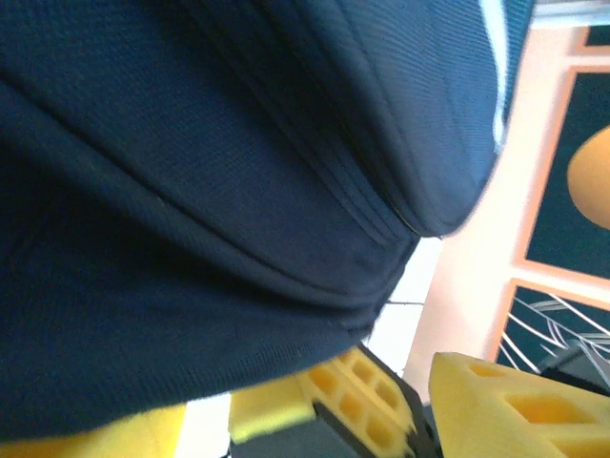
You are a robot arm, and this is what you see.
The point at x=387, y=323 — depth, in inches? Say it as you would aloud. seventeen inches
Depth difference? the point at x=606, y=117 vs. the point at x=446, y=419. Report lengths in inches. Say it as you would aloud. nineteen inches
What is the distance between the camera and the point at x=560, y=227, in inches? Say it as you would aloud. twenty-two inches
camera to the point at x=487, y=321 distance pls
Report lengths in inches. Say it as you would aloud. twenty-three inches
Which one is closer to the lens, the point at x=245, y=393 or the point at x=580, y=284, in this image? the point at x=245, y=393
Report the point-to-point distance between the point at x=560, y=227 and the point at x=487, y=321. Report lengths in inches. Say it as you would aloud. seven inches
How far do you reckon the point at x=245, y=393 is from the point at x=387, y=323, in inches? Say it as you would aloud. thirteen inches
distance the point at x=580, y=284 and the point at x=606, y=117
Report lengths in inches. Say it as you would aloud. ten inches
